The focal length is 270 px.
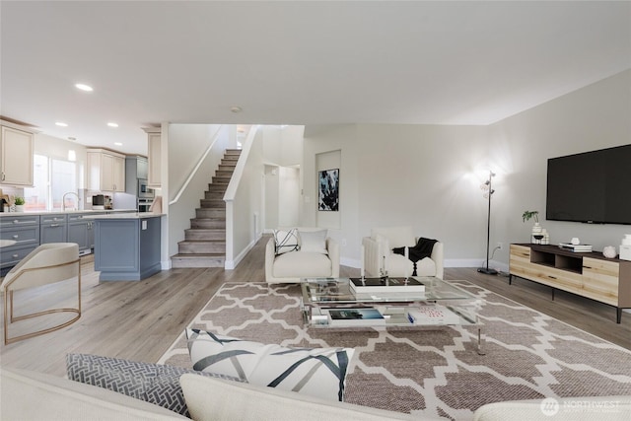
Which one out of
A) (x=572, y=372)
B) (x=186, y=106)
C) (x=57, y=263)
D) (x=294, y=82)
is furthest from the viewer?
(x=186, y=106)

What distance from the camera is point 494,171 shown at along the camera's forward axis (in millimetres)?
4590

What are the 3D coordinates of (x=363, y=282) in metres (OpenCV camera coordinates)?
(0.44, 0.67, 2.53)

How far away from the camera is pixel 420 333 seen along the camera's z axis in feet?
7.64

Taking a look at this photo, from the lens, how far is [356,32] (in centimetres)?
217

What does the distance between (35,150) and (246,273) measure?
15.8ft

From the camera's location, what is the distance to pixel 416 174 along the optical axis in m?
4.80

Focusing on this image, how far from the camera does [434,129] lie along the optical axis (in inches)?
188

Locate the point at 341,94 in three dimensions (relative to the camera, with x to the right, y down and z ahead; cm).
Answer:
(32, -144, 337)

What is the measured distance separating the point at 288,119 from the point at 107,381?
13.8ft

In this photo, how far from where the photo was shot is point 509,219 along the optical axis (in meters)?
4.35

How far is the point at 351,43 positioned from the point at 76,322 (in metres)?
3.51

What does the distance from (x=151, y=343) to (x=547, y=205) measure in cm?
471

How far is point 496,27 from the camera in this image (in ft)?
6.88

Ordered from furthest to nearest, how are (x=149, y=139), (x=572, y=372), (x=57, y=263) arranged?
1. (x=149, y=139)
2. (x=57, y=263)
3. (x=572, y=372)

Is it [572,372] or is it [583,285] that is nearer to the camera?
[572,372]

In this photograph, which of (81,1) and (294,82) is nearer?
(81,1)

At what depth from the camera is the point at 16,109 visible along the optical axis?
13.0ft

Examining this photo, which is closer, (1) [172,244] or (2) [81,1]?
(2) [81,1]

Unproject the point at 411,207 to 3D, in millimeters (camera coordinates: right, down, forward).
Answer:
(1694, -52, 4809)

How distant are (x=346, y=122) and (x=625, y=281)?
380 centimetres

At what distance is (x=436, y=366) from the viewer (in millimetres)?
1852

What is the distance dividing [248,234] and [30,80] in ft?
13.4
